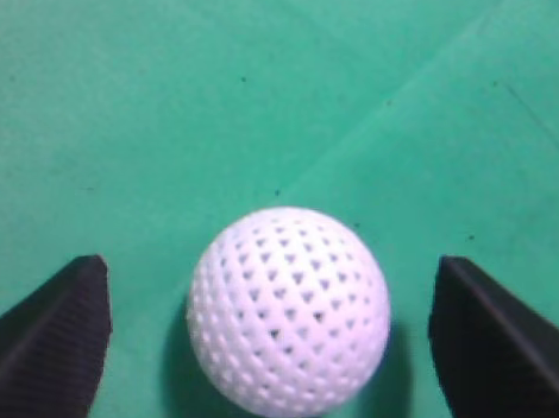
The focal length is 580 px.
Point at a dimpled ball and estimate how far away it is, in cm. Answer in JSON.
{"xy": [290, 315], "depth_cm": 9.6}
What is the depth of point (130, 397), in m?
0.130
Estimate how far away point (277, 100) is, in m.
0.136
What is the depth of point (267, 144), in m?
0.136
